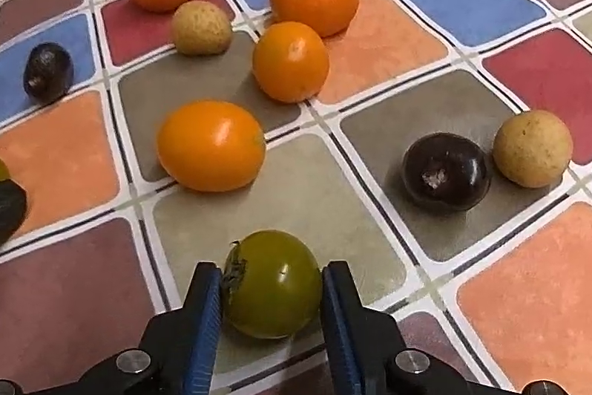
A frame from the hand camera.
Would a depth camera at this viewpoint give the dark round fruit near [443, 171] a greater depth reading than the tan fruit near [199, 27]? no
To push the tan fruit near [199, 27] off the farther of the photo's left and right edges, which side of it do I poke, right or left? left
In the camera view, does sliding the dark round fruit near [443, 171] toward the tan fruit near [199, 27] mean moving it right or left? left
After turning the picture upside down, would the tan fruit near [199, 27] end up nearer the bottom edge than the dark round fruit near [443, 171]? yes
